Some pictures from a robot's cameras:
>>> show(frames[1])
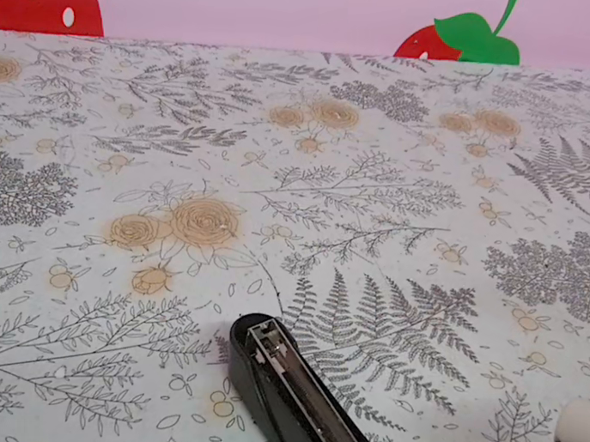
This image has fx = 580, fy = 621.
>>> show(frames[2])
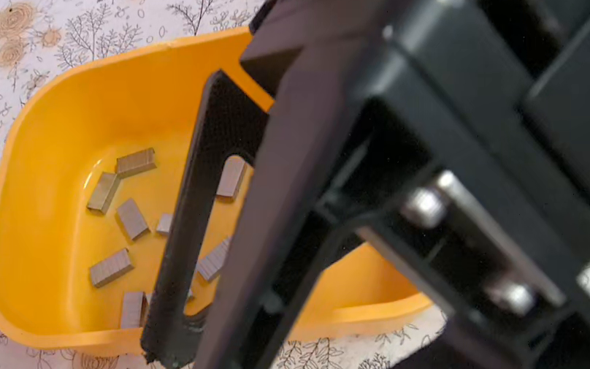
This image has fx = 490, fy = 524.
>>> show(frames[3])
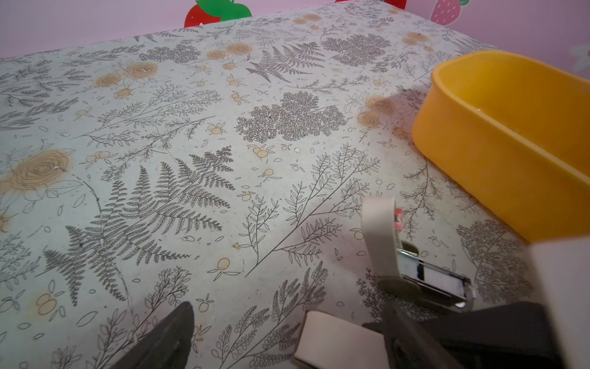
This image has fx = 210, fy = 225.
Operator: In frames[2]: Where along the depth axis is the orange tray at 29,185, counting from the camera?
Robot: 27.5 cm.
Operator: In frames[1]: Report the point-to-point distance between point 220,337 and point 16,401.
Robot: 9.4 cm.
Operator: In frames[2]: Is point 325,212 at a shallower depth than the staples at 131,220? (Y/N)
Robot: Y.
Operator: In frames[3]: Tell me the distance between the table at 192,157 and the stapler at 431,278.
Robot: 21.9 cm.
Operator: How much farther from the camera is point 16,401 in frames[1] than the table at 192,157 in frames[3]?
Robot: 3.3 cm.
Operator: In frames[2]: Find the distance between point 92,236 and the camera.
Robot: 30.3 cm.
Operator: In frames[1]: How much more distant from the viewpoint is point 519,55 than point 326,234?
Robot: 29.4 cm.
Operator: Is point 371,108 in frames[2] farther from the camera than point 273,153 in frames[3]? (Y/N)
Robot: N.
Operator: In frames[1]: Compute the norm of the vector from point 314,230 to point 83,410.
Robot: 17.0 cm.
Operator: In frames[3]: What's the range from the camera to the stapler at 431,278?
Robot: 14.0 cm.
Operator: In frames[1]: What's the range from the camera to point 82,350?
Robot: 26.5 cm.
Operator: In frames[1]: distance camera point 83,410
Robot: 24.3 cm.
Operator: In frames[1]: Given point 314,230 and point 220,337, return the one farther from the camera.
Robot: Point 314,230.
